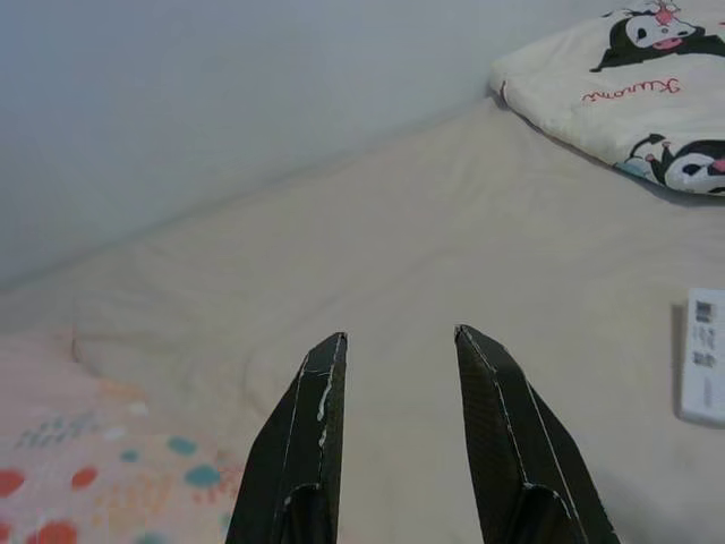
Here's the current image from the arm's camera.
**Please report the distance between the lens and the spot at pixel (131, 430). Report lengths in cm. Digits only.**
42.0

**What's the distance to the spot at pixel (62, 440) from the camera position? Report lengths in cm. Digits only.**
40.0

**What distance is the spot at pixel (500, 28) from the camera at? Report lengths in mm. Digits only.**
878

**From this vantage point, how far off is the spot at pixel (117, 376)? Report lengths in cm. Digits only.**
61.2

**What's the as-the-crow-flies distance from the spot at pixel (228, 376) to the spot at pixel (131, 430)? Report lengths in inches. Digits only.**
6.1

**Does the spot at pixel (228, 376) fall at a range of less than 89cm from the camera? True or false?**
True.

